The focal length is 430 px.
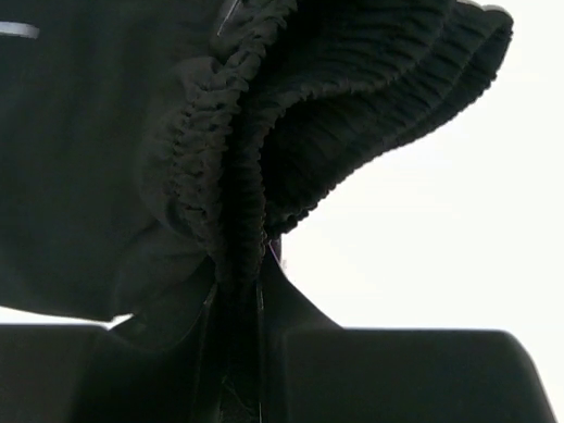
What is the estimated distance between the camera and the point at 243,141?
4.51 inches

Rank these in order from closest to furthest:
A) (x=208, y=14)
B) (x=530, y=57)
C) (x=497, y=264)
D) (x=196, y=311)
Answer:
(x=196, y=311)
(x=208, y=14)
(x=530, y=57)
(x=497, y=264)

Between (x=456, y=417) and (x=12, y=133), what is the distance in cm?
34.5

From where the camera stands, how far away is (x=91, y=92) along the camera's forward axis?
0.29 meters

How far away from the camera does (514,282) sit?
389mm

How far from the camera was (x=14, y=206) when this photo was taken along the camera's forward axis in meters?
0.30

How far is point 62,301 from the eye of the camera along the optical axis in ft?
1.03

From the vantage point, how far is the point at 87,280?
30.3cm

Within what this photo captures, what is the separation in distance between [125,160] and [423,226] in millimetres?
246

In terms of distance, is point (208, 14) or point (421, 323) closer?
point (208, 14)

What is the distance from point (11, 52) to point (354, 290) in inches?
12.95

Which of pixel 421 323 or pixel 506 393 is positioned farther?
pixel 421 323

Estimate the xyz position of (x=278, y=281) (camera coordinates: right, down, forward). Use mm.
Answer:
(-1, 17, 105)

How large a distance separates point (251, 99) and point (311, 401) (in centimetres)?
9.5

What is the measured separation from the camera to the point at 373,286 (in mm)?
379

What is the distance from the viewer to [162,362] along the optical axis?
0.148 feet

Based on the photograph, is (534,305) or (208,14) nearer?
(208,14)

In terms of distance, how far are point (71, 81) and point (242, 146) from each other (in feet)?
0.79

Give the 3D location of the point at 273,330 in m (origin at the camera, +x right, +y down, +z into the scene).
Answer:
(-0.002, 0.021, 0.076)

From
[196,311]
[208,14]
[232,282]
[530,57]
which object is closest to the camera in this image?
[196,311]

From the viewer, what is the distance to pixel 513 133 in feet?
1.16

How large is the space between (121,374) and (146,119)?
0.856 feet

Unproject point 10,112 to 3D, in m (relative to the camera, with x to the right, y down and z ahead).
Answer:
(-0.197, -0.072, 0.294)
